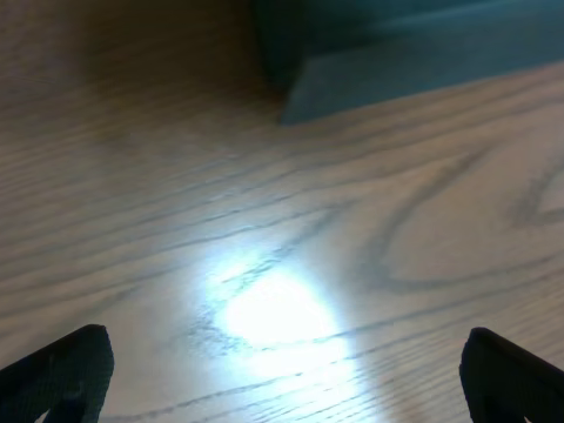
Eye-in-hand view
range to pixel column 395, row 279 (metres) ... 0.209
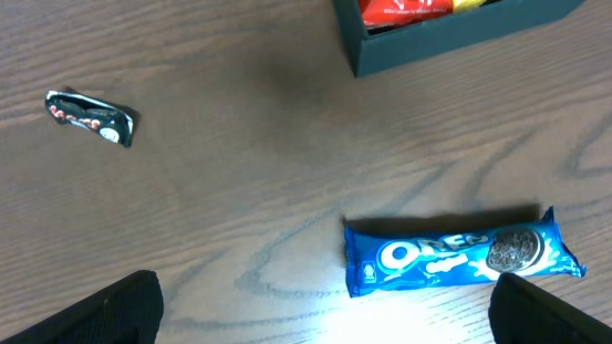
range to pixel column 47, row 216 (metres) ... 0.344
